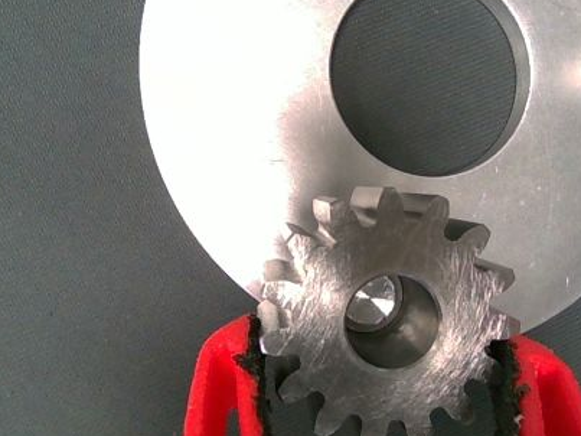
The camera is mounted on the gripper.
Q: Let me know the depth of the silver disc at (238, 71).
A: About 5.0 inches.
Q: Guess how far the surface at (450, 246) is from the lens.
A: It's 3.4 inches away.
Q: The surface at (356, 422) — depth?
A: It's roughly 3.6 inches from the lens.
